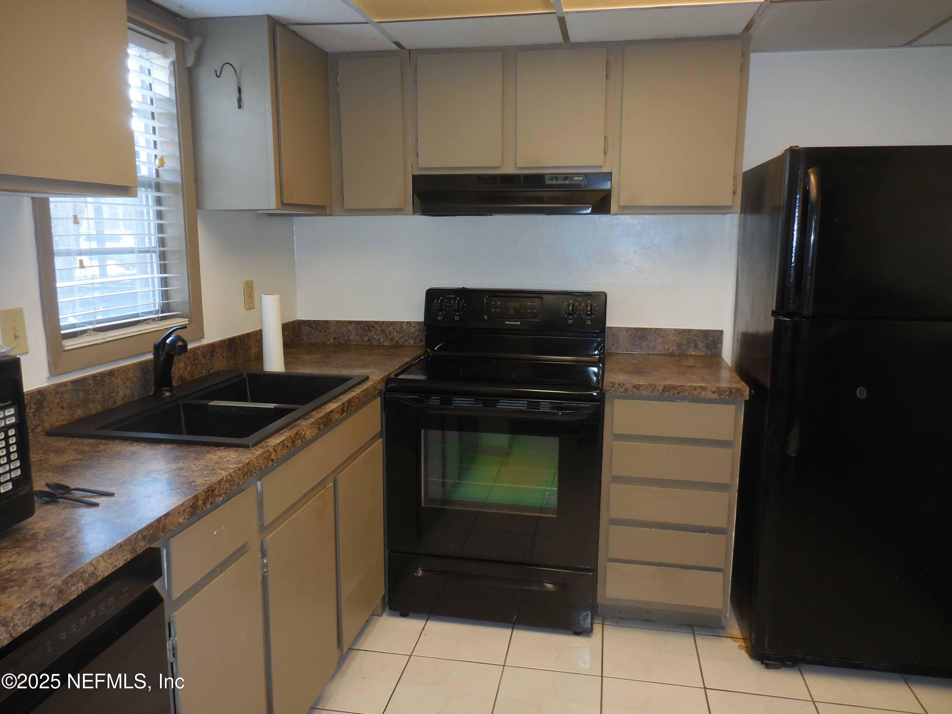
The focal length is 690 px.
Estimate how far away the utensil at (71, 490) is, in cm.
129.8
